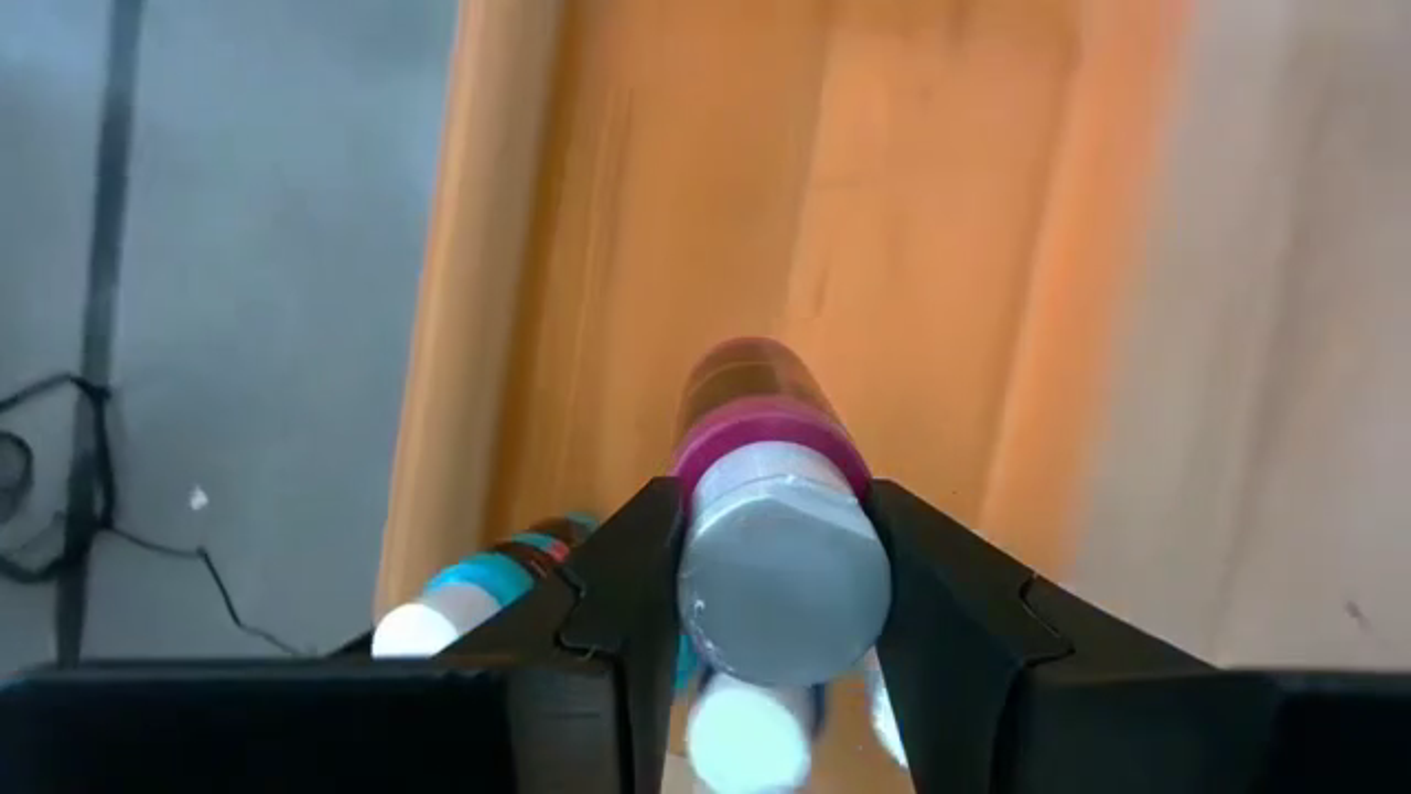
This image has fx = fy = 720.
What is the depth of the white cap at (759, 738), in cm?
15.6
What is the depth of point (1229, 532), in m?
0.223
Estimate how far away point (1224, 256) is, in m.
0.218
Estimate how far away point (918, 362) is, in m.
0.240
